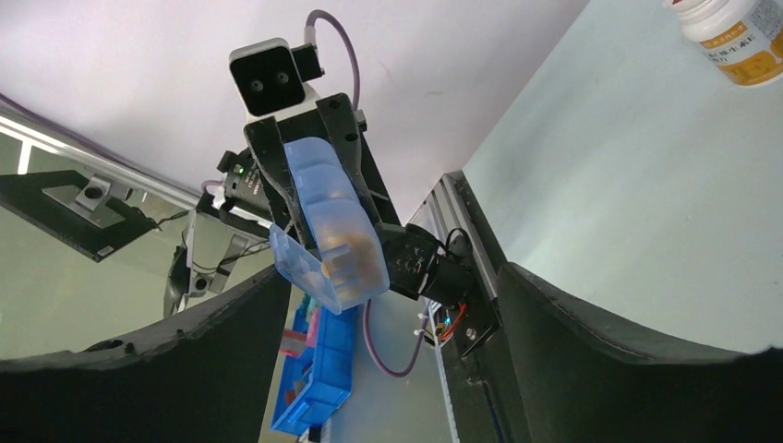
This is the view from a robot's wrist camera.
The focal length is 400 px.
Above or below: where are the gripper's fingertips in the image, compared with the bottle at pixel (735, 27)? Below.
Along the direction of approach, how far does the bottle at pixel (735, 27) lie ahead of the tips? About 21.3 cm.
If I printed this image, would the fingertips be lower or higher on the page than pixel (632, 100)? Lower.
